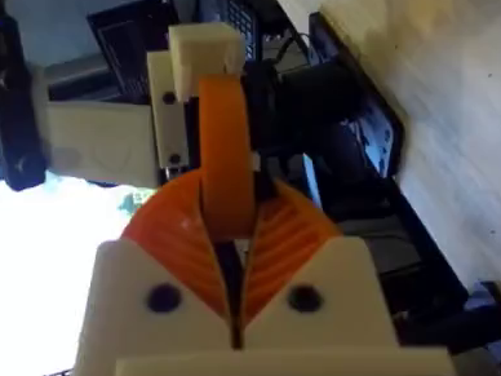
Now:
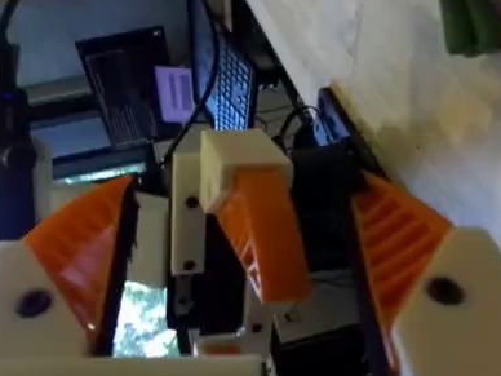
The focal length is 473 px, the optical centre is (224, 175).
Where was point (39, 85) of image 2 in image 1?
[58, 66]
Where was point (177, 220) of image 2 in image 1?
[158, 118]
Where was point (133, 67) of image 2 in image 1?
[144, 36]
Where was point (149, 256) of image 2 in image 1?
[140, 155]
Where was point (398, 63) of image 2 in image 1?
out of view
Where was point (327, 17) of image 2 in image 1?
out of view
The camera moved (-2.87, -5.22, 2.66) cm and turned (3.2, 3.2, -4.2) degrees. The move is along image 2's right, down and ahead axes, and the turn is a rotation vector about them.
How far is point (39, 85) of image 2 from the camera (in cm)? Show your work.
Match in image 1: (58, 66)
Lens distortion: small
Without the rotation = (58, 66) rotated by (-3.2, -3.2, 4.2) degrees = (38, 79)
Shift in y = 79 - 85 = -6 px, too small to triangulate
Depth ≈ 329.8 cm
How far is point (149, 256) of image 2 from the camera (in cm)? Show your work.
Match in image 1: (140, 155)
Lens distortion: small
Without the rotation = (140, 155) rotated by (-3.2, -3.2, 4.2) degrees = (113, 174)
Shift in y = 174 - 256 = -82 px
Pixels from centre = 174 - 175 = -1 px
Depth = (focal length · move down - pixels from centre · move ahead) / shift = (473 · (-5.22) - (-1) · 2.66) / (-82) = (-2469.06 - (-2.66)) / (-82) = -2466.4 / (-82) = 30.1 cm
